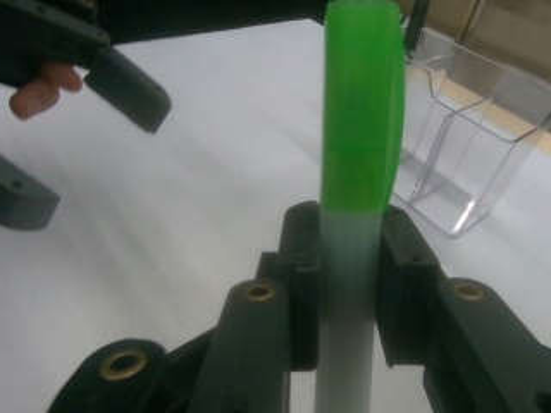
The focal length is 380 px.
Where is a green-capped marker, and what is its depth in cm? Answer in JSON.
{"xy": [364, 50], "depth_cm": 6.9}
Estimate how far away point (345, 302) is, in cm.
8.4
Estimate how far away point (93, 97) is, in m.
0.34
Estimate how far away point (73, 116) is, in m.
0.32
